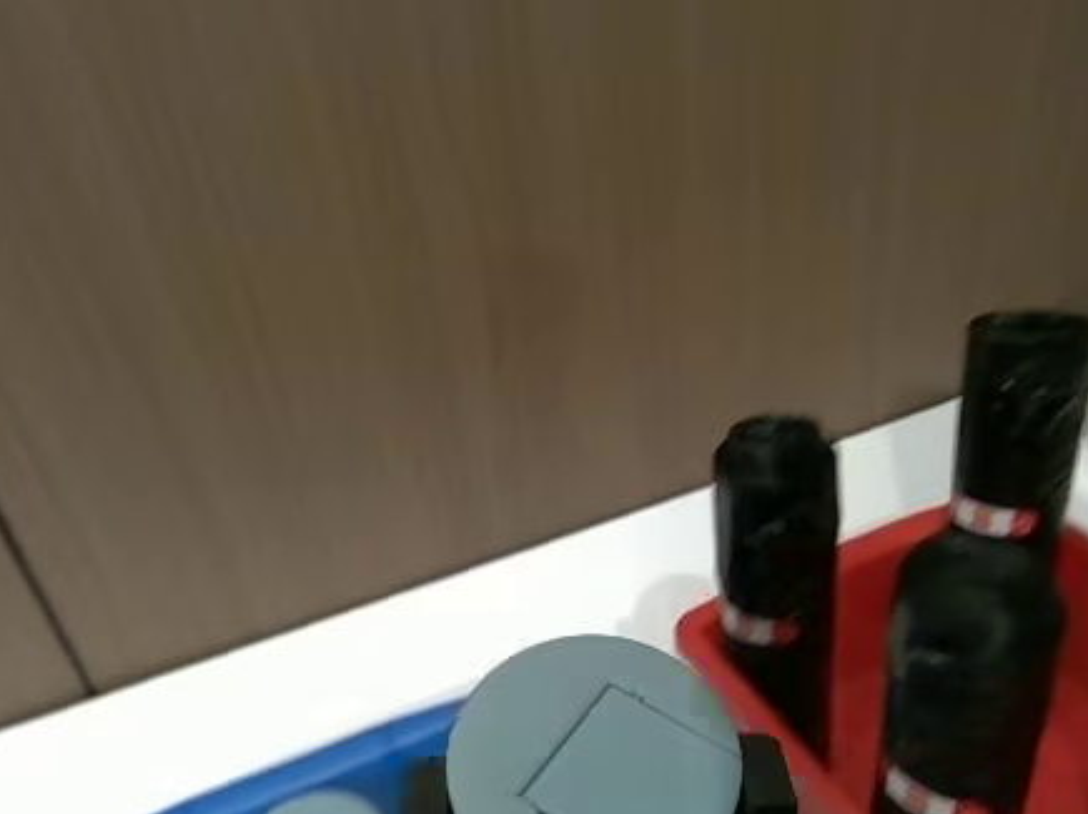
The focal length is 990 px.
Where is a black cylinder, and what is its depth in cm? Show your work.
Pixel: (775, 462)
Opposite edges: (723, 588), (833, 588)
Apparent size = 833 - 723 = 110 px
Real size ≈ 3.8 cm
Depth = focal length · real size / apparent size = 990 · 3.8 / 110 = 34.2 cm
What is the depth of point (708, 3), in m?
0.451
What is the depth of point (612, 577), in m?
0.536
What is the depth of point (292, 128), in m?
0.408
